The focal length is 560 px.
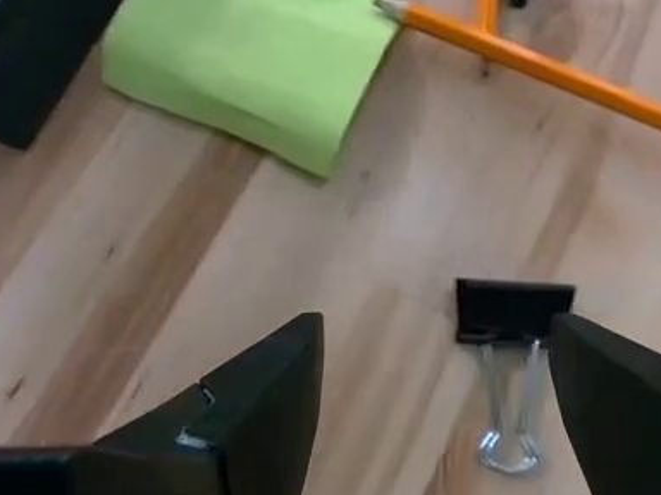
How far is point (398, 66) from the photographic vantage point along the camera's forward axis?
18.4 centimetres

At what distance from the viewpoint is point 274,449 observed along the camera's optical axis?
7.6 centimetres

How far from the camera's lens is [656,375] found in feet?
0.235

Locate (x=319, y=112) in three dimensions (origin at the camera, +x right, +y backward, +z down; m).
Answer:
(-0.003, -0.161, -0.039)

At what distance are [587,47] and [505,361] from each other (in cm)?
11.5

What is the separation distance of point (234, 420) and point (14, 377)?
4.78 inches

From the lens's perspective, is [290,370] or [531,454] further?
[531,454]

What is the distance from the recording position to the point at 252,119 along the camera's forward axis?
0.166 metres

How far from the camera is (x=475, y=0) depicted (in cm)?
19.0

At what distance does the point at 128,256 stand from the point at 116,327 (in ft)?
0.067

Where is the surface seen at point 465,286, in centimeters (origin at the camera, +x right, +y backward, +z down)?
(4.1, -16.3, 1.2)

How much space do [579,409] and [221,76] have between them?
0.132 meters

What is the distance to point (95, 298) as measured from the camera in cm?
16.6

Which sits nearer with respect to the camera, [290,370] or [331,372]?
[290,370]

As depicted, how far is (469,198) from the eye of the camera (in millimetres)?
174

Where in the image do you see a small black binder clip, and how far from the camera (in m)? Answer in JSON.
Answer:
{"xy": [512, 313], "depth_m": 0.162}

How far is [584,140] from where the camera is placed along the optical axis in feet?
0.586

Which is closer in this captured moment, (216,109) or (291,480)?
(291,480)
